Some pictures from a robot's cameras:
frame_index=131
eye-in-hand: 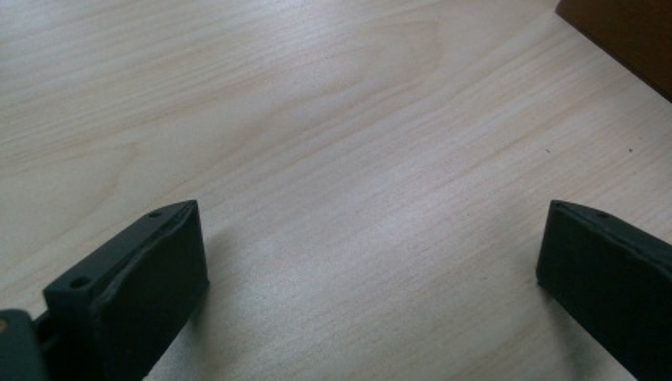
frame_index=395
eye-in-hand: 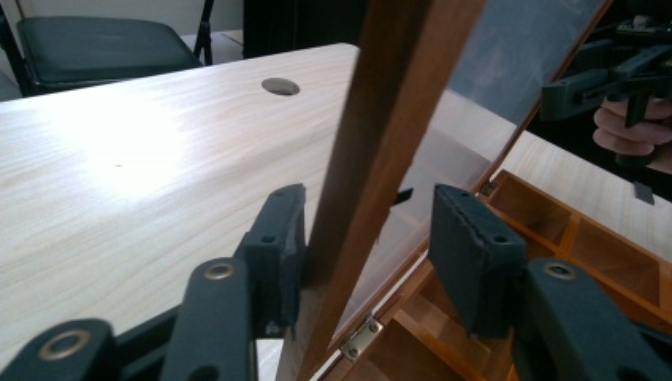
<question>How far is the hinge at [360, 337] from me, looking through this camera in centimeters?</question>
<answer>15.8 cm.</answer>
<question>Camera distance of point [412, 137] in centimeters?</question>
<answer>5.4 cm.</answer>
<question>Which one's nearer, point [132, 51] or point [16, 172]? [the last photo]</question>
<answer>Point [16, 172].</answer>
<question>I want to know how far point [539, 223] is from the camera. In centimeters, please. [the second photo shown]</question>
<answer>28.7 cm.</answer>
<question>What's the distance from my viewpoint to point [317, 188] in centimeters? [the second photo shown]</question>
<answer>31.0 cm.</answer>
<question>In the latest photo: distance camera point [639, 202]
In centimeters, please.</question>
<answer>42.5 cm.</answer>
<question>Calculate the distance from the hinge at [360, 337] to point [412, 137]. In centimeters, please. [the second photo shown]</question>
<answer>12.9 cm.</answer>
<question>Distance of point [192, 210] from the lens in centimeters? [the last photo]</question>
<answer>26.0 cm.</answer>
